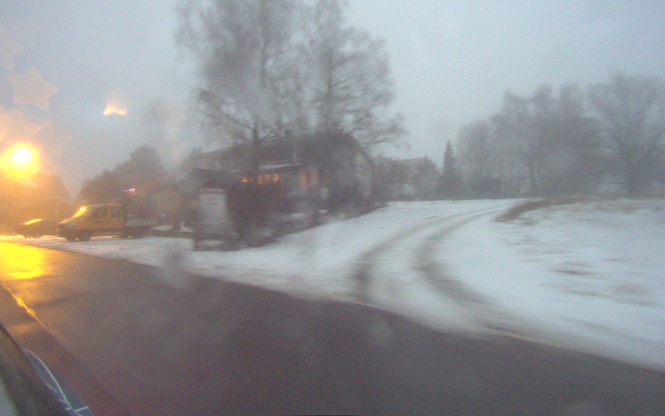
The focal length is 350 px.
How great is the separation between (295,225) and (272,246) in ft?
5.79

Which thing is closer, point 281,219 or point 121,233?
point 281,219

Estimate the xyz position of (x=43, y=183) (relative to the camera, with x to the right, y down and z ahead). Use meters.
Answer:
(-1.71, -0.14, 2.08)

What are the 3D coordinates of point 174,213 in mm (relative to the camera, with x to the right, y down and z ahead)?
(-10623, 425, 24072)

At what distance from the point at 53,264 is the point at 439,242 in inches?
522

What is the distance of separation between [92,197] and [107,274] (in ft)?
130

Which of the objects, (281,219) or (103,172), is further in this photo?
(103,172)

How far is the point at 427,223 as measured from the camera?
19.1 meters

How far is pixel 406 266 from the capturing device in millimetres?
8816

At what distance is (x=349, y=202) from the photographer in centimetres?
2737

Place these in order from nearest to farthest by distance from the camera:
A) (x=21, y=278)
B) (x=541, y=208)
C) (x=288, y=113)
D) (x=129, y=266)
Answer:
(x=288, y=113)
(x=21, y=278)
(x=129, y=266)
(x=541, y=208)

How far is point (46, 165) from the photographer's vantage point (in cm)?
209

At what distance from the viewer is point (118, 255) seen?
43.7 ft

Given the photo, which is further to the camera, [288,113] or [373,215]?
[373,215]

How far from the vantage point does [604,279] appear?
20.5 ft

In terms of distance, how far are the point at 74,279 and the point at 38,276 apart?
4.95 feet

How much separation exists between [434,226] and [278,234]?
8602 millimetres

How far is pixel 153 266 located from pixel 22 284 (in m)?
2.95

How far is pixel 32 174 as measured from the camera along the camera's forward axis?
2.08 metres

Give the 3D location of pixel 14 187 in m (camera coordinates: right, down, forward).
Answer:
(-1.88, -0.12, 2.08)

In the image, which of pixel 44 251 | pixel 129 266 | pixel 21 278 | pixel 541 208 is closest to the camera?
pixel 21 278

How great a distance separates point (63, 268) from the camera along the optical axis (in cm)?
1040

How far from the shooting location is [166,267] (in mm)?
9868
